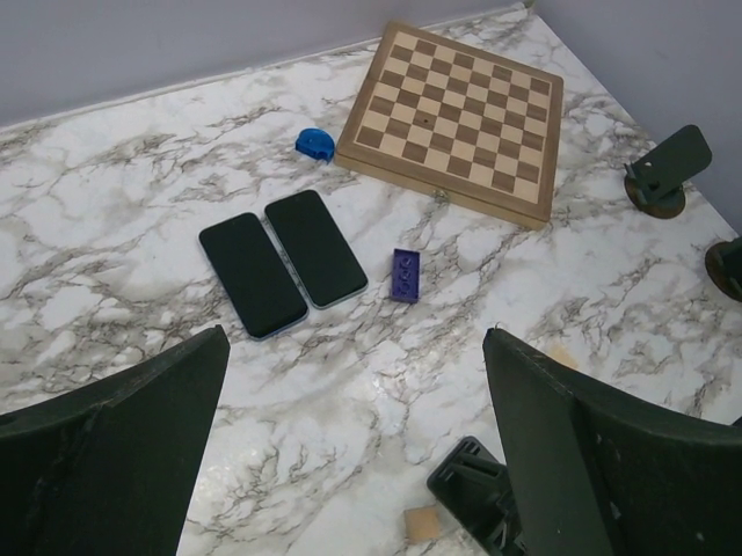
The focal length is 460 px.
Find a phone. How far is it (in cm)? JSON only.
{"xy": [263, 294], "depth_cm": 49.3}
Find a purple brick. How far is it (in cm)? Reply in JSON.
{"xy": [406, 266], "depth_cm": 53.3}
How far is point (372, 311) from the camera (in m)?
0.515
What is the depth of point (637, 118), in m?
0.767
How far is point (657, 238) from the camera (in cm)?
63.4
